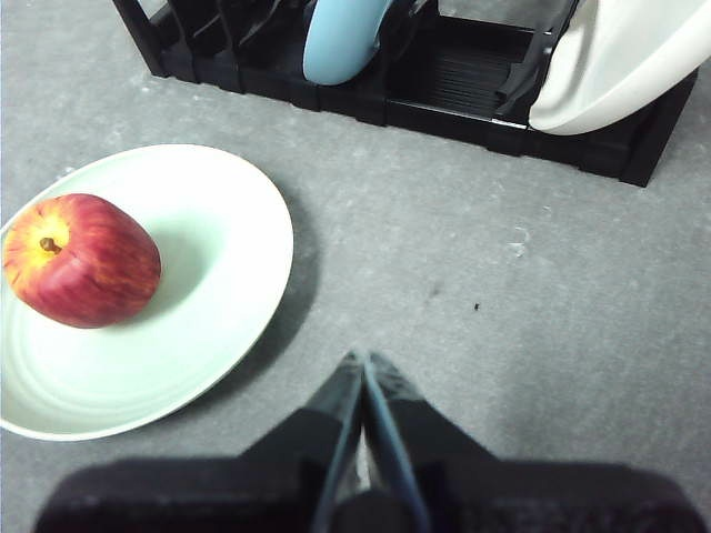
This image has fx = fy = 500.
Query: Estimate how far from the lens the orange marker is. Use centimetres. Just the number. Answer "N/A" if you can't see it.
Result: N/A
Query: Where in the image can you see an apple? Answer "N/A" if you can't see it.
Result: (81,259)
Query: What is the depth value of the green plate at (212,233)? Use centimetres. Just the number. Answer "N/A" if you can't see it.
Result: 32.1
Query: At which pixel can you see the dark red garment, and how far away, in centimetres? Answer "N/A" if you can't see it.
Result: N/A
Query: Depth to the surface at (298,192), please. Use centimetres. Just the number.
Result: 34.3
